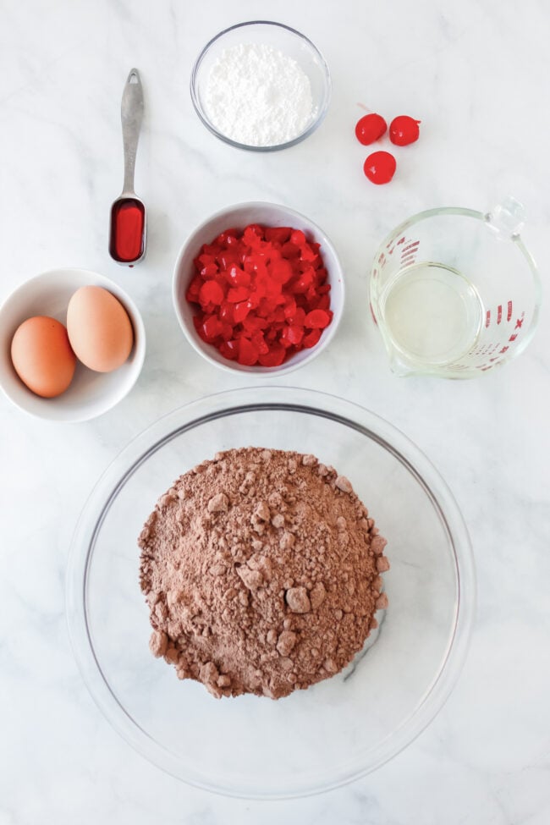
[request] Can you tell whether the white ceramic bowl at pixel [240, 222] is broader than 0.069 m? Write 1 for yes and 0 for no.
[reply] 1
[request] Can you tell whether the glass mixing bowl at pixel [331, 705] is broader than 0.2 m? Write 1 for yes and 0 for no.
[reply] 1
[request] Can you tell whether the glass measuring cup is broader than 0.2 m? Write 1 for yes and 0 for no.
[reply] 0
